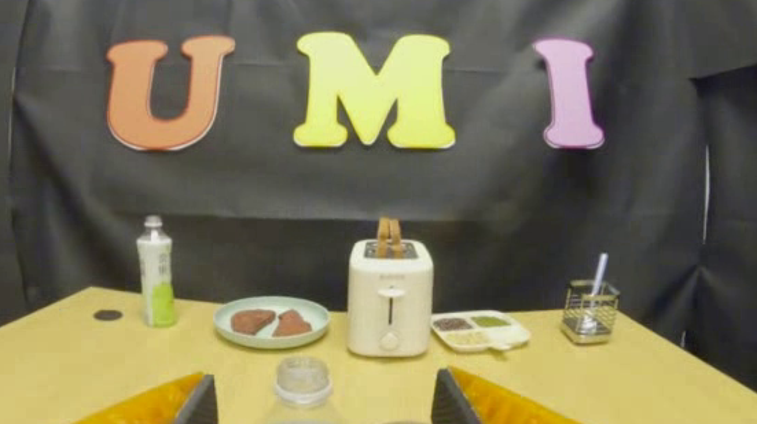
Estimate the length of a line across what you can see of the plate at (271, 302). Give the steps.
Real size ≈ 18.8 cm
Opposite edges: (213, 323), (329, 323)
Size in the image = 329 - 213 = 116 px
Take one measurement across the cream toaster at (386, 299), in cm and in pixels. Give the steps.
Real size ≈ 11.5 cm
Opposite edges: (348, 299), (432, 299)
Size in the image = 432 - 348 = 84 px
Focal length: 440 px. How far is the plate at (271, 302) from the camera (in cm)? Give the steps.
Depth = focal length × real size / size in the image = 440 × 18.8 / 116 = 71.3 cm
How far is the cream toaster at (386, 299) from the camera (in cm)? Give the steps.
Depth = focal length × real size / size in the image = 440 × 11.5 / 84 = 60.2 cm
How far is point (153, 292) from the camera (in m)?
0.661
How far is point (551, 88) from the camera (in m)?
0.891
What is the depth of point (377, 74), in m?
0.909
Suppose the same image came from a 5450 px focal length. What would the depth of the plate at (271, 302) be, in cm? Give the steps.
Depth = focal length × real size / size in the image = 5450 × 18.8 / 116 = 883.3 cm
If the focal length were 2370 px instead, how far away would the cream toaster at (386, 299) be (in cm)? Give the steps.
Depth = focal length × real size / size in the image = 2370 × 11.5 / 84 = 324.5 cm
